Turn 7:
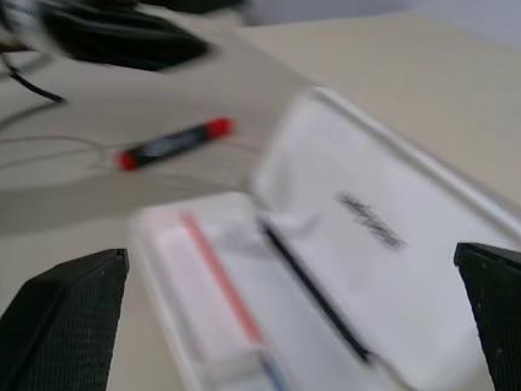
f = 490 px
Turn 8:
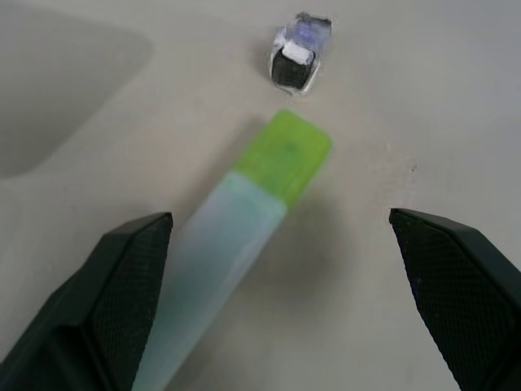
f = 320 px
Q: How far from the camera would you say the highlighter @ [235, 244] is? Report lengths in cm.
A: ~10.9 cm.
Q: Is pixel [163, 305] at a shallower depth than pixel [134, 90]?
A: Yep.
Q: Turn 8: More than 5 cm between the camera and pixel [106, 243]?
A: Yep.
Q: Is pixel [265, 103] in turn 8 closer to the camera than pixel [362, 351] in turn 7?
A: Yep.
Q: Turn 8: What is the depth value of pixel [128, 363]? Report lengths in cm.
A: ~6.7 cm.
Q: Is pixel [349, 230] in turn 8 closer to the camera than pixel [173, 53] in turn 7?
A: Yep.
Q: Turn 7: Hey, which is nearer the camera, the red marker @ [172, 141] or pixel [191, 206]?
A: Pixel [191, 206].
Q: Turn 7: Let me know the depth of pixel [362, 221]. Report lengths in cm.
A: ~28.6 cm.
